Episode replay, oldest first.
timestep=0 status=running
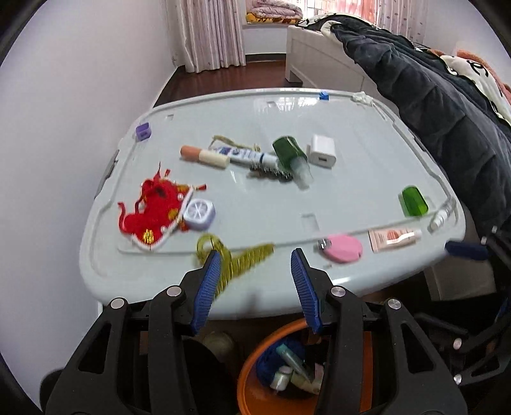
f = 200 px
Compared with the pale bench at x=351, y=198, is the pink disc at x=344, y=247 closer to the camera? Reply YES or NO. YES
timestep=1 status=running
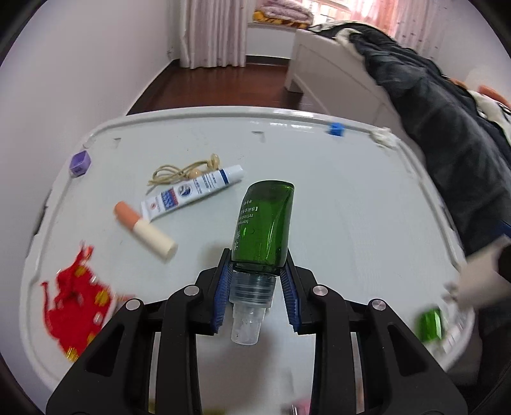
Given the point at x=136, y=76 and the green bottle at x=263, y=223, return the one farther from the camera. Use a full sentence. In terms of distance to the camera, between the point at x=136, y=76 and the green bottle at x=263, y=223 the larger belongs to the point at x=136, y=76.
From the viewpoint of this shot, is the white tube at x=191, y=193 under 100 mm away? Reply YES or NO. NO
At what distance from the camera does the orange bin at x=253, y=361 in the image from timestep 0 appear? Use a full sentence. The orange bin at x=253, y=361 in the image from timestep 0 appears at a camera distance of 201 mm.
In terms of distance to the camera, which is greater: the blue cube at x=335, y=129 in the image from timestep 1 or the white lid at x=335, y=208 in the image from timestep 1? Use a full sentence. Comparing the blue cube at x=335, y=129 in the image from timestep 1 with the white lid at x=335, y=208 in the image from timestep 1, the object at greater depth is the blue cube.
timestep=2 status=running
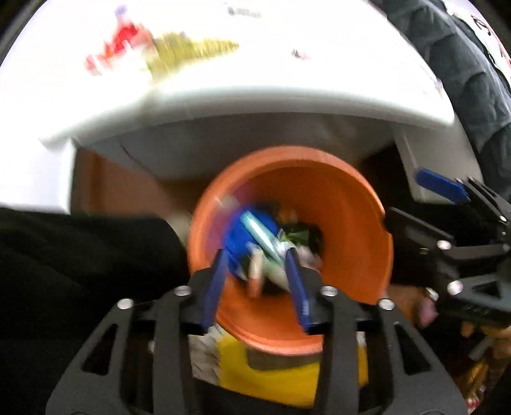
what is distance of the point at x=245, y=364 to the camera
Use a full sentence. Seen from the camera, the point at x=245, y=364 lies at a depth of 279 mm.
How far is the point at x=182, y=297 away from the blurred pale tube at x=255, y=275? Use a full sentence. The 3D distance between the point at x=182, y=297 and the blurred pale tube at x=255, y=275 comes to 296 mm.
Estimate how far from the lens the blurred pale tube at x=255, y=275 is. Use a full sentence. In camera coordinates, the blurred pale tube at x=255, y=275 has a depth of 352 mm.
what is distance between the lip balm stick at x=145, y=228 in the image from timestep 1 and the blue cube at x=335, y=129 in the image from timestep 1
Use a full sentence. The straight-line distance between the lip balm stick at x=145, y=228 in the image from timestep 1 and the blue cube at x=335, y=129 in the image from timestep 1 is 298 mm.
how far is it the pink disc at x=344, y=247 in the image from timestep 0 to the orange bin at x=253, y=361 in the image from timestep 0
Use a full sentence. A string stretched from the pink disc at x=344, y=247 in the image from timestep 0 to the orange bin at x=253, y=361 in the image from timestep 0 would measure 188 mm.
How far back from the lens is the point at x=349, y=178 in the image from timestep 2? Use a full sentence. The point at x=349, y=178 in the image from timestep 2 sits 221 mm from the camera.
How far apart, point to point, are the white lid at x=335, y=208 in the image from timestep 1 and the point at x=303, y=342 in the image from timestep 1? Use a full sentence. The segment joining the white lid at x=335, y=208 in the image from timestep 1 and the point at x=303, y=342 in the image from timestep 1 has a length of 145 mm.
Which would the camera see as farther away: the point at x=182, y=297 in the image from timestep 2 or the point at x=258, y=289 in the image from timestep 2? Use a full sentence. Ranking the point at x=182, y=297 in the image from timestep 2 and the point at x=258, y=289 in the image from timestep 2 by depth, the farther comes out as the point at x=258, y=289 in the image from timestep 2.
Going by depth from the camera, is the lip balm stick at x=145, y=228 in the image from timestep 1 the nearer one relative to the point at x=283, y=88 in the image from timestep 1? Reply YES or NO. YES
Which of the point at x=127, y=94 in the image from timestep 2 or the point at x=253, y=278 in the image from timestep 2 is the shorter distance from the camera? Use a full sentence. Out of the point at x=127, y=94 in the image from timestep 2 and the point at x=253, y=278 in the image from timestep 2, closest to the camera is the point at x=127, y=94 in the image from timestep 2.
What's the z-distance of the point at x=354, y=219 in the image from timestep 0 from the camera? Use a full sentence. The z-distance from the camera to the point at x=354, y=219 in the image from timestep 0 is 225 mm.
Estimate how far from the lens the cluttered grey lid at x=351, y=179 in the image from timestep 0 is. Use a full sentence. The range from the camera to the cluttered grey lid at x=351, y=179 in the image from timestep 0 is 262 mm.
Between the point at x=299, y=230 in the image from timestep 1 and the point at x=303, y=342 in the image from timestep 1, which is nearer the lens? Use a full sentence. Between the point at x=303, y=342 in the image from timestep 1 and the point at x=299, y=230 in the image from timestep 1, the one closer to the camera is the point at x=303, y=342 in the image from timestep 1.
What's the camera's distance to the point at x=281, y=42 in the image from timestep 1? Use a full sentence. The estimated depth of the point at x=281, y=42 in the image from timestep 1 from the camera is 1345 mm.
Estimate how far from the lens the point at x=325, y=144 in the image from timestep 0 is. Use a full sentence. The z-distance from the camera to the point at x=325, y=144 in the image from timestep 0 is 279 mm.
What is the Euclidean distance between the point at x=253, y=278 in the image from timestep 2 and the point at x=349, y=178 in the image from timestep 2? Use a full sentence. Measured point to point, the point at x=253, y=278 in the image from timestep 2 and the point at x=349, y=178 in the image from timestep 2 are 245 mm apart.
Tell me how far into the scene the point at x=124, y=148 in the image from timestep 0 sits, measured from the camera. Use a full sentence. Measured from the camera, the point at x=124, y=148 in the image from timestep 0 is 318 mm away.
